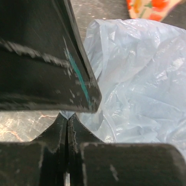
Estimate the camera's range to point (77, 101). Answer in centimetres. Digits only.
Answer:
9.8
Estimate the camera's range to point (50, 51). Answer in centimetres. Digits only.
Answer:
7.1
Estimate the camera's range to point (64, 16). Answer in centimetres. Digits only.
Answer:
7.5
